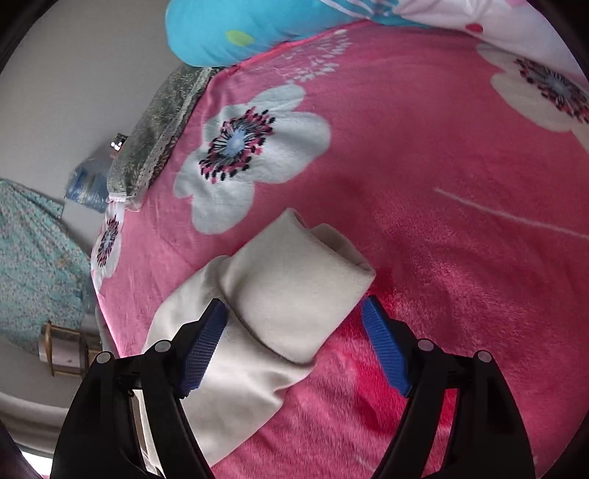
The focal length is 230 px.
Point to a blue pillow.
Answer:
[235, 33]

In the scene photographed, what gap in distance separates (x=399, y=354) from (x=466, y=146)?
0.530 feet

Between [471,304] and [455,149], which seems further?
[455,149]

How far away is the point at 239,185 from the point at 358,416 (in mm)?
228

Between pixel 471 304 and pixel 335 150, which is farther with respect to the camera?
pixel 335 150

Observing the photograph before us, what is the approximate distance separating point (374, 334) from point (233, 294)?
0.08 m

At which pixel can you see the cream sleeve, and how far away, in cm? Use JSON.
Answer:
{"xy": [287, 287], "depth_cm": 11.5}

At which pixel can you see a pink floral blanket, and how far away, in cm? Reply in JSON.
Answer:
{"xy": [441, 184], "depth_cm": 12.9}

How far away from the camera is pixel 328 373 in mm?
123

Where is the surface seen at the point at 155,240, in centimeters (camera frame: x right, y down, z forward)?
(-20.1, -0.5, 29.0)

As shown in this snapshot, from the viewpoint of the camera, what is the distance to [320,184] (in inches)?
7.04

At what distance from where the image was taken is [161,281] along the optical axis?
9.88 inches

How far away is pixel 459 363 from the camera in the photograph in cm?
6.1

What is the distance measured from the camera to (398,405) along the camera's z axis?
9.5 centimetres

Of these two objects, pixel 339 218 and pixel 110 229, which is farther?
pixel 110 229

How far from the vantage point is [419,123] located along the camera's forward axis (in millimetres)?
151

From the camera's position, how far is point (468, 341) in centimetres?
9.2

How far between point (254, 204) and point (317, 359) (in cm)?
14.3

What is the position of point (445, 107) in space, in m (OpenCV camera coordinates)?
(0.139, -0.123, 0.141)

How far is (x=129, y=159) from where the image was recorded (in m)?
0.37
